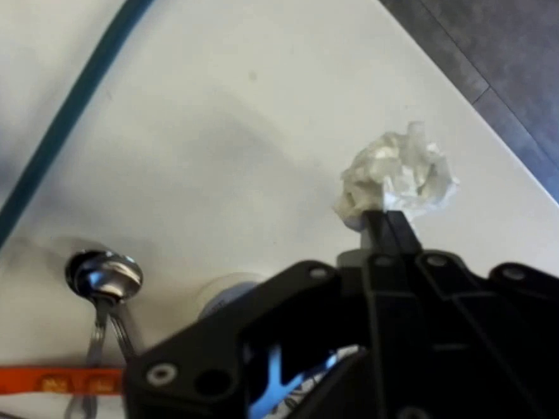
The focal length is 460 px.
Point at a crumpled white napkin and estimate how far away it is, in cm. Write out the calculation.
Location: (402, 169)
Edge pixels: (335, 209), (442, 154)
Apparent size = √((442 − 335)² + (209 − 154)²) = 120 px
Real size ≈ 4.5 cm
Depth = focal length × real size / apparent size = 460 × 4.5 / 120 = 17.2 cm
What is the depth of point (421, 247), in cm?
13.8
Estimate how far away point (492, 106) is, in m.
1.211
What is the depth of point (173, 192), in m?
0.261
